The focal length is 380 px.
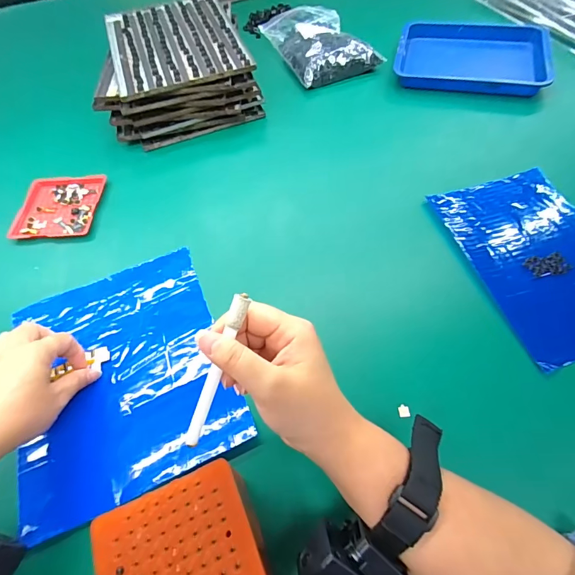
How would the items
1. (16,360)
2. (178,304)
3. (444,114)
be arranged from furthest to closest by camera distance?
(444,114) → (178,304) → (16,360)

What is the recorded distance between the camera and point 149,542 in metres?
0.230

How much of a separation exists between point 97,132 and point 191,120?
0.705 ft

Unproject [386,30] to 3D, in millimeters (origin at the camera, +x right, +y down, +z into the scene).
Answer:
(174, -451, 676)

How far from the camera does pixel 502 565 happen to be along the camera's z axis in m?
0.216

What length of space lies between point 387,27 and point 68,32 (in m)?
0.665

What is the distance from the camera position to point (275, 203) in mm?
480

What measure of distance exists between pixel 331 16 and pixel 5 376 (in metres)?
0.721

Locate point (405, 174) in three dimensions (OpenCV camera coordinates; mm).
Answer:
(152, -145, 493)

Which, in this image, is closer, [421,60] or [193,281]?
[193,281]

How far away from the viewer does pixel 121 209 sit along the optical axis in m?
0.479

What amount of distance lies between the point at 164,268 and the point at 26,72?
0.730m

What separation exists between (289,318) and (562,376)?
0.837ft

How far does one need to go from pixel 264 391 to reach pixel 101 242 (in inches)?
13.06

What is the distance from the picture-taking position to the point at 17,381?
11.07 inches

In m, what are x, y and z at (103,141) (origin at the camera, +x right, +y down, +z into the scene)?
(-0.289, -0.230, 0.605)

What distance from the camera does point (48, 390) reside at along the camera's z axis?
29.6 centimetres

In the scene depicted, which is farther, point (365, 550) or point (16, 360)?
point (16, 360)

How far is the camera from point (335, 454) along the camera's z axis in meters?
0.237

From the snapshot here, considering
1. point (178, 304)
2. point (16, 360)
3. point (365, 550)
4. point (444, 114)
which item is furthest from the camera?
point (444, 114)

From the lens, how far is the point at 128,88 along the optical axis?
504 millimetres

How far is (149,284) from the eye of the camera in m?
0.413

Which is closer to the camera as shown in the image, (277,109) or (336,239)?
(336,239)
